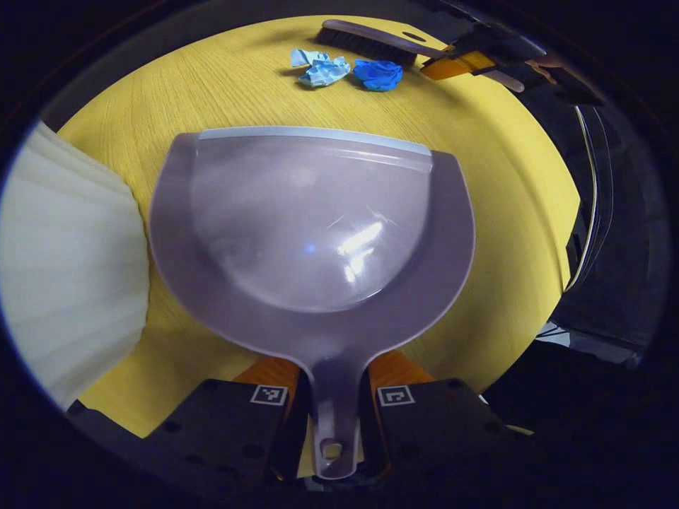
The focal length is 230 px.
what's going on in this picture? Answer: a gripper is holding a purple dustpan by its handle over a yellow wood-grain table, with a brush, some crumpled blue paper and a ribbed white object nearby.
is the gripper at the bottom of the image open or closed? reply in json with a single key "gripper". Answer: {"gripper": "closed"}
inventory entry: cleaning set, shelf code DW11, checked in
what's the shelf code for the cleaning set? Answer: the shelf code is DW11.
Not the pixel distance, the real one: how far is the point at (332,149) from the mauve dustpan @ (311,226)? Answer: 7.0 cm.
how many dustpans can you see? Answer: just one
